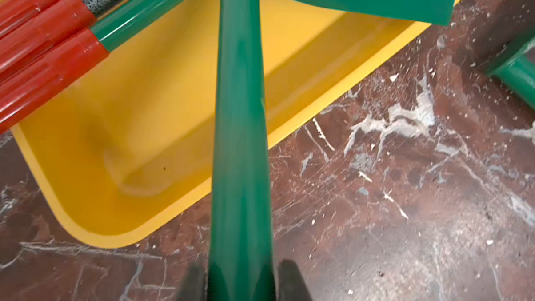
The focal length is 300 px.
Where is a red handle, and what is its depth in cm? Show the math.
Position in the image: (4, 59)
Opposite edges: (5, 36), (24, 65)
Size in pixels = √((24 - 5)² + (65 - 36)²) = 35 px
True size ≈ 2.3 cm
Depth = focal length · true size / size in pixels = 300 · 2.3 / 35 = 19.7 cm
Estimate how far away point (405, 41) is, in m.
0.20
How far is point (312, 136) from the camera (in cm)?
27.0
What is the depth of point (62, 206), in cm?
21.1
